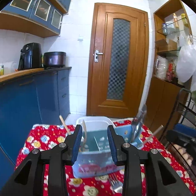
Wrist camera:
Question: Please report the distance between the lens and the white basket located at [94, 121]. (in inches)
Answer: 14.1 in.

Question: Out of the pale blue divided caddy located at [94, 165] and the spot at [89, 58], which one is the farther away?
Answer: The spot at [89, 58].

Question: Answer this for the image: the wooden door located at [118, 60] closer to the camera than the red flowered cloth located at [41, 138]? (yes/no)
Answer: No.

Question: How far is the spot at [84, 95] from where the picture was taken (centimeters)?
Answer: 144.4 cm.

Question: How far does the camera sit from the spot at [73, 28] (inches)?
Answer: 42.4 in.

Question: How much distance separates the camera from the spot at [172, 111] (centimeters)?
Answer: 38.2 cm.

